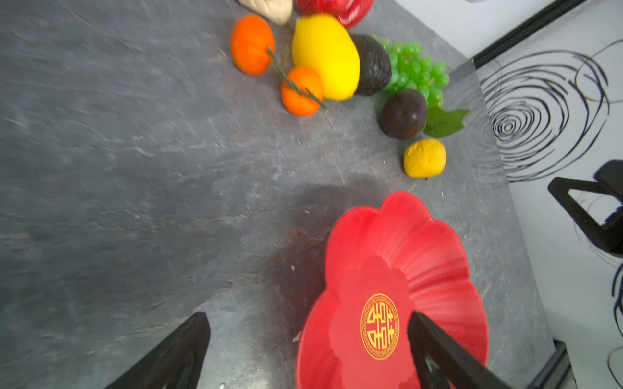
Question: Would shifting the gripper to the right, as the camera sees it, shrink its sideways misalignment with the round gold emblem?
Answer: yes

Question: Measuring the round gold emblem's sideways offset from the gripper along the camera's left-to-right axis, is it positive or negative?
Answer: positive

